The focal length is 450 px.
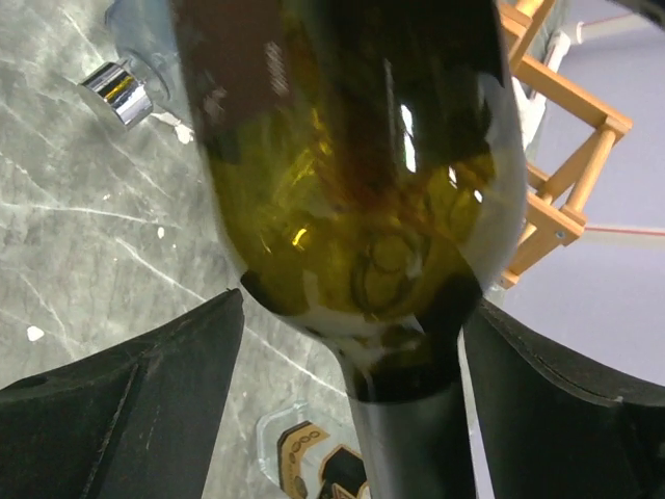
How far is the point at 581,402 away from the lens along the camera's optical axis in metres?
0.063

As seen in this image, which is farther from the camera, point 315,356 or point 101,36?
point 315,356

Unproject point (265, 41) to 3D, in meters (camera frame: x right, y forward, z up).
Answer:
(-0.011, 0.079, 0.036)

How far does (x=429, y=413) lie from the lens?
0.101m

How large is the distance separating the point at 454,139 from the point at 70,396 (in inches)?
3.02

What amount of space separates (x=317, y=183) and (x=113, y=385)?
50 mm

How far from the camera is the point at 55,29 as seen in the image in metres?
0.305

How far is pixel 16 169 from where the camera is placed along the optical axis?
0.301 meters

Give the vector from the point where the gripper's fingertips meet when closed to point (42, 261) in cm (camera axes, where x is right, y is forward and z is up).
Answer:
(-20.0, 16.7, 1.0)

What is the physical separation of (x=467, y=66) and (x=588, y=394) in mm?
61

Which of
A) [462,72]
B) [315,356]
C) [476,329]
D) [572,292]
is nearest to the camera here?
[462,72]

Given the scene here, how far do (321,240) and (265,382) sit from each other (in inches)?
15.25

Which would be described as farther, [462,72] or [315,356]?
[315,356]

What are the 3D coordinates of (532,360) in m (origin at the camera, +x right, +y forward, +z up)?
(0.040, 0.087, -0.022)

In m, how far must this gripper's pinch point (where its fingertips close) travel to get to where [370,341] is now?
0.056

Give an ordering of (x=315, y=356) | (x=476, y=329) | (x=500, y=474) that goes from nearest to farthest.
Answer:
(x=500, y=474) → (x=476, y=329) → (x=315, y=356)

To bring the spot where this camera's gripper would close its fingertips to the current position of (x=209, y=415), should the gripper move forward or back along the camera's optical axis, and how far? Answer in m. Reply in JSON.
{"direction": "back", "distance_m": 0.026}

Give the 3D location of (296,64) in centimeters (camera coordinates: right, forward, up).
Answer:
(-0.6, 7.8, 3.2)

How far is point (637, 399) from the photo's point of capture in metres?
0.060

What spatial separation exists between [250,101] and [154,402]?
0.062m

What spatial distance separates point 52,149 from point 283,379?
28.1 cm

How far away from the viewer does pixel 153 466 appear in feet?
0.307

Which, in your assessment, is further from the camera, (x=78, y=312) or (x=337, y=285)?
(x=78, y=312)

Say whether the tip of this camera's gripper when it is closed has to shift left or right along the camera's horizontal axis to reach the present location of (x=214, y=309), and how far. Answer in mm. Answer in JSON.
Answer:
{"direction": "left", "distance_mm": 39}

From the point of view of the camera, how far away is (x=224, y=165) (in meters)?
0.089

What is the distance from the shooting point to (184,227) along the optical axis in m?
0.375

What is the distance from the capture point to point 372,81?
78 mm
